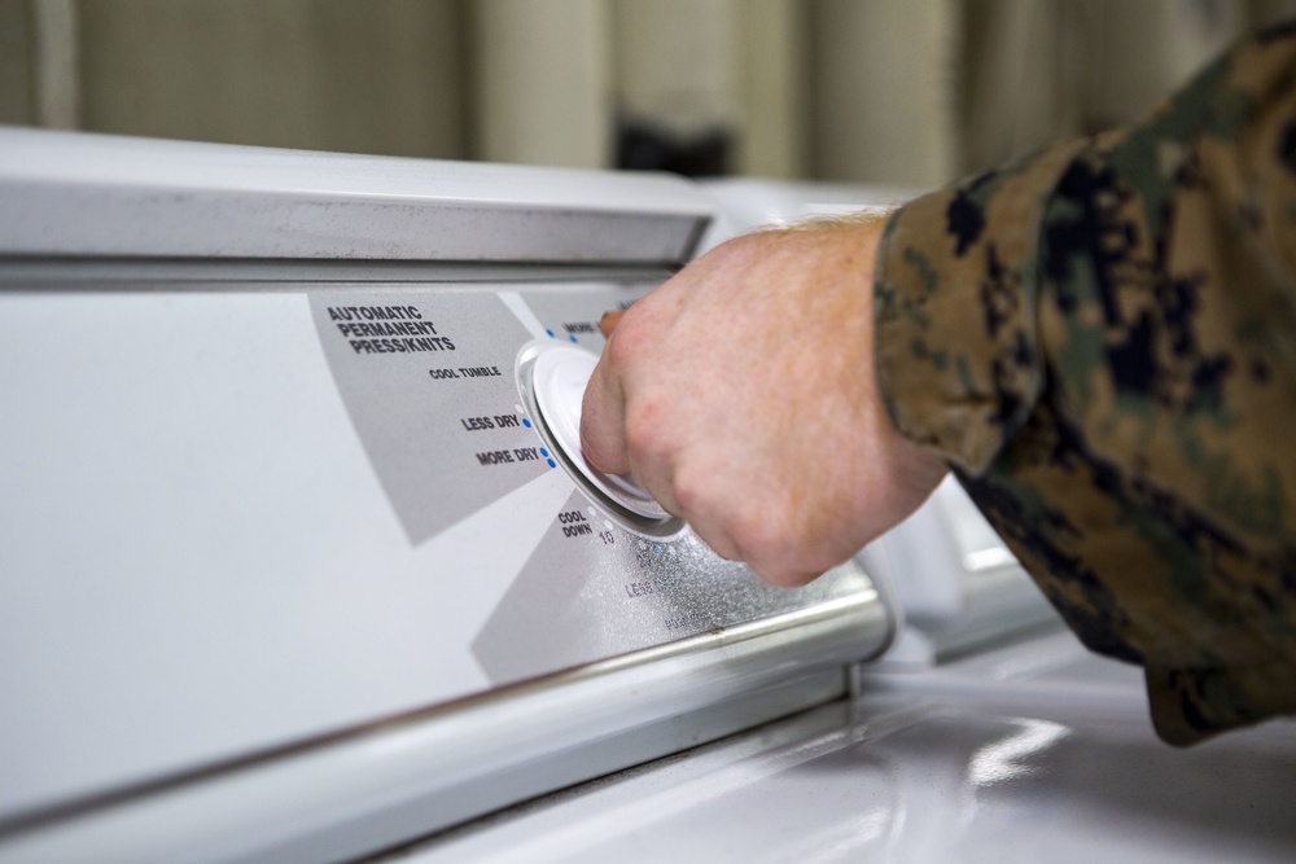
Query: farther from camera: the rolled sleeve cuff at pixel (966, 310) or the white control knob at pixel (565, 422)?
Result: The white control knob, I'd say.
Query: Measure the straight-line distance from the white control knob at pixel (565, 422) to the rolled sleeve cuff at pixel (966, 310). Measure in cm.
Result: I get 16.5 centimetres.
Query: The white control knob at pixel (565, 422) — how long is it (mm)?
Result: It's about 67 millimetres long.
